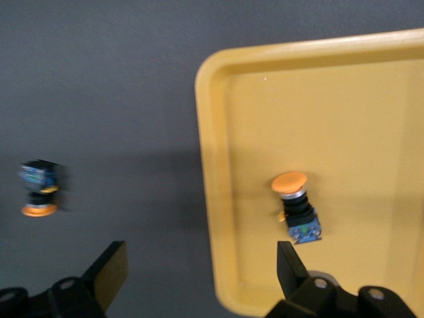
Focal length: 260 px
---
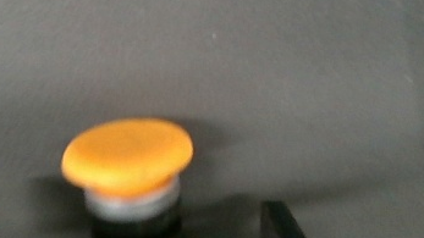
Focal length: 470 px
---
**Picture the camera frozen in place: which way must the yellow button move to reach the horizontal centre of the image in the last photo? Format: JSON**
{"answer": "right"}

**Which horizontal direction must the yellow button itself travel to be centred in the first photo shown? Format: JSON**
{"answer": "left"}

